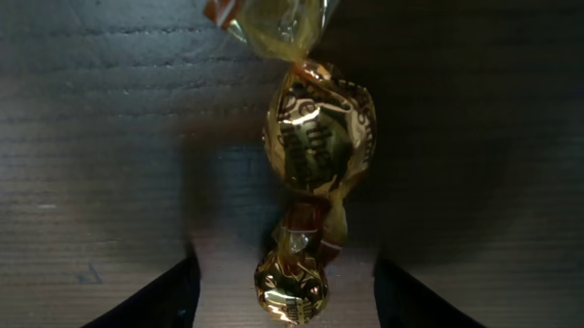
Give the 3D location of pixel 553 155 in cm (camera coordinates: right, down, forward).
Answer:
(6.7, -0.3, 7.5)

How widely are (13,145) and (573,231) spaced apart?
15.6 cm

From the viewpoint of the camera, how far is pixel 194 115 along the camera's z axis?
68 millimetres

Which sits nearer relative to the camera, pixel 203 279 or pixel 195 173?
pixel 195 173

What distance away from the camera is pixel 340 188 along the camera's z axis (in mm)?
62

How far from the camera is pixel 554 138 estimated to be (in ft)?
0.238

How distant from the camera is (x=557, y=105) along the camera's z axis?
68 mm

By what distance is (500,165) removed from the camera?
7.7 cm

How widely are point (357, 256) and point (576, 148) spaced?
0.209 feet

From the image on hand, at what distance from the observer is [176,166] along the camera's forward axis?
0.075m

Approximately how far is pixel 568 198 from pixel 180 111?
0.106m

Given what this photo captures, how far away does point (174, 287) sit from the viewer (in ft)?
0.247

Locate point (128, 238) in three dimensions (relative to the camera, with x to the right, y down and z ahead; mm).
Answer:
(-49, 21, 89)

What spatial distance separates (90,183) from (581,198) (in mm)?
134

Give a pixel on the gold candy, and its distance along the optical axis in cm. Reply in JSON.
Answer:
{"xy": [314, 137], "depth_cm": 5.7}

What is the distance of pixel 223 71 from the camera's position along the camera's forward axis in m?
0.062

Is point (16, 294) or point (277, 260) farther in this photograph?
point (16, 294)
